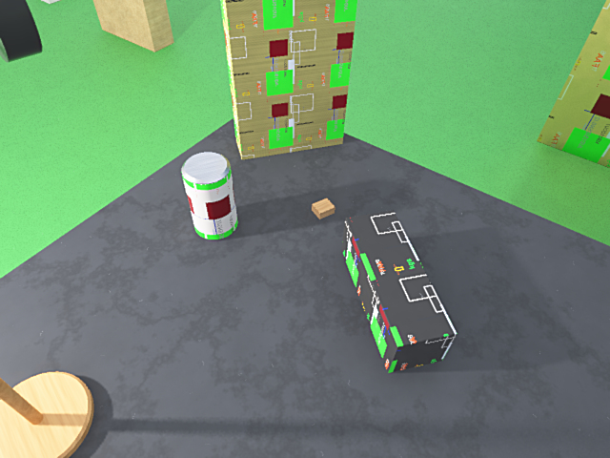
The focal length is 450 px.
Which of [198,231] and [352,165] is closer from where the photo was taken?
[198,231]

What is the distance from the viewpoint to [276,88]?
0.723m

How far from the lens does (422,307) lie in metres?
0.527

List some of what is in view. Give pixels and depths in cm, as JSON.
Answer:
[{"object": "box", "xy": [396, 292], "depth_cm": 54.1}, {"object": "can", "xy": [211, 195], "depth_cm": 60.8}, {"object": "block", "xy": [323, 208], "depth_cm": 71.1}]

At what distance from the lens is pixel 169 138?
1.861 meters

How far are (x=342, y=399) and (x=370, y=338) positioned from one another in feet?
0.292

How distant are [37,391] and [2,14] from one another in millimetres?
431

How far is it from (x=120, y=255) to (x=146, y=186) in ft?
0.489

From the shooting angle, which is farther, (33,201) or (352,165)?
(33,201)

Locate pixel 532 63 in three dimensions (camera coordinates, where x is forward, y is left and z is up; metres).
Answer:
(2.365, -1.205, 0.877)

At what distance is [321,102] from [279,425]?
51.5 cm

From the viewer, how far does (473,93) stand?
215.4 centimetres

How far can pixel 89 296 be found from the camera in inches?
23.99

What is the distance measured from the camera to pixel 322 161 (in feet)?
2.664

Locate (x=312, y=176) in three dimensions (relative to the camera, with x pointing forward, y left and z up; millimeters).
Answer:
(784, -13, 91)

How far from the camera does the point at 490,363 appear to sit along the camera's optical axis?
0.557m

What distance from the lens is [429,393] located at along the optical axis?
529 mm
